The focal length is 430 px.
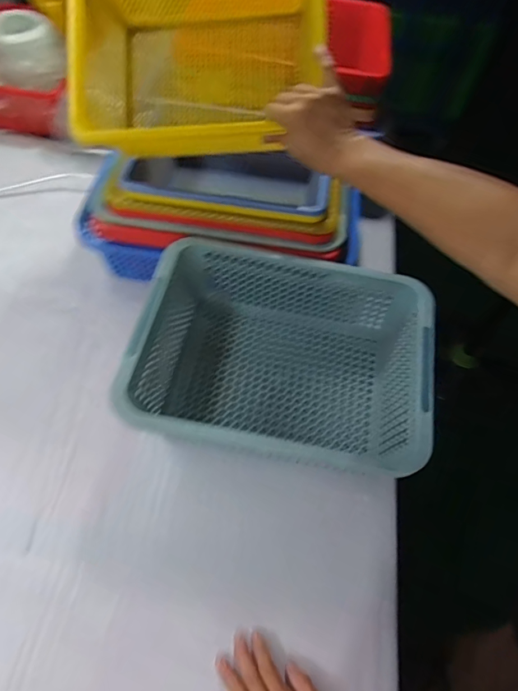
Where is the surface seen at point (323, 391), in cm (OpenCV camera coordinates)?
(10.1, 7.2, 66.2)

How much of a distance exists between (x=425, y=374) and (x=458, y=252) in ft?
0.681

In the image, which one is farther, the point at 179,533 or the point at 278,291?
the point at 278,291

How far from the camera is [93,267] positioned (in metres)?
0.781

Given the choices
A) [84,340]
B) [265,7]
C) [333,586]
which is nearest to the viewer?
[333,586]

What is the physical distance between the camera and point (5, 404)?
0.645 m

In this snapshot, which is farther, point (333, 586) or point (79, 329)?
point (79, 329)

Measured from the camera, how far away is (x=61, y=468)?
60.1 cm

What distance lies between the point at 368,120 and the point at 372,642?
830 millimetres

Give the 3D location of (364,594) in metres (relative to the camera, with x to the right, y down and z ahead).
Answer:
(0.135, 0.318, 0.533)

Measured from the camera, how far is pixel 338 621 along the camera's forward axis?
0.518 m

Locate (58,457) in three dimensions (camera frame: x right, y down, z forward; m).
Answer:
(-0.274, 0.155, 0.610)

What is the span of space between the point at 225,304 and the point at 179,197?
6.98 inches

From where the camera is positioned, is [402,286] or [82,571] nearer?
[82,571]

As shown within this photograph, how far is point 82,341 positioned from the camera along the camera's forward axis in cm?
71.5

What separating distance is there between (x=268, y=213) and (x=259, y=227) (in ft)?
0.096

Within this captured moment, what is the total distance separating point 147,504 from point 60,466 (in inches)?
5.14

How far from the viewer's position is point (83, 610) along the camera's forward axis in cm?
52.6

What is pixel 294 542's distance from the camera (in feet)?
1.861

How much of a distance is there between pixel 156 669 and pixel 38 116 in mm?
1033

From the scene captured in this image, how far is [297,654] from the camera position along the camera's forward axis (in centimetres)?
49.7

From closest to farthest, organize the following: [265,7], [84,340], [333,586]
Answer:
[333,586] < [265,7] < [84,340]

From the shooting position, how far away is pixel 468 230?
374mm
